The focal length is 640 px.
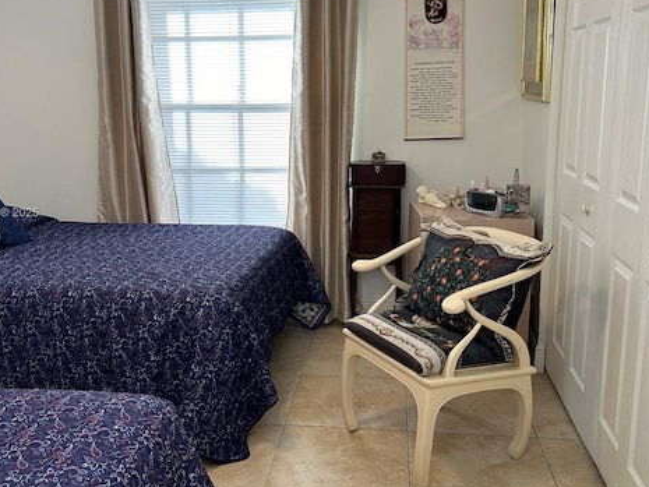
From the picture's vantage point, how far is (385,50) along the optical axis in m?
3.53

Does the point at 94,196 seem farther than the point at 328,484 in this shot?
Yes

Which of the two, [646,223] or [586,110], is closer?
[646,223]

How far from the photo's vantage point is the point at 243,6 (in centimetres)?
359

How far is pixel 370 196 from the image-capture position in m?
3.52

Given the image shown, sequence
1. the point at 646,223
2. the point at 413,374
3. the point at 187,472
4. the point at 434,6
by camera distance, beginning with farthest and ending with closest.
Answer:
the point at 434,6 → the point at 413,374 → the point at 646,223 → the point at 187,472

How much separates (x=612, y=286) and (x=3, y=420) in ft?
6.09

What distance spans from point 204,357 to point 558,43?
1.99 meters

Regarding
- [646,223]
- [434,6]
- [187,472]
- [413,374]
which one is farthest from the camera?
[434,6]

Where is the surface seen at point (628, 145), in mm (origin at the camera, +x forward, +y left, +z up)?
(2028, -953, 308)

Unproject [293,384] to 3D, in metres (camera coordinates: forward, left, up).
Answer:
(3.07, 0.15, -0.66)

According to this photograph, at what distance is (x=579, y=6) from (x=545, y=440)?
1.72 metres

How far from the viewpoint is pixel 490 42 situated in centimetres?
346

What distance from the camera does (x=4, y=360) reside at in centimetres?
254

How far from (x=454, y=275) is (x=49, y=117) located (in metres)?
2.72

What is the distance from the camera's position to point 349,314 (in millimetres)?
3722

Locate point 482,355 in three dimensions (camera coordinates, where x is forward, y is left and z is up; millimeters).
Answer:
(2337, -563, -398)

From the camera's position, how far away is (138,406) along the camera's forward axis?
1513 millimetres

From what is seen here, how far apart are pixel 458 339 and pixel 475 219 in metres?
0.90

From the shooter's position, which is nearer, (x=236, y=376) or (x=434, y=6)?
(x=236, y=376)

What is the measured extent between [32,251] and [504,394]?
2.27 m

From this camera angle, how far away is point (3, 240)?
3061mm

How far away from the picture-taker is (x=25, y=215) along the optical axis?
3.50m
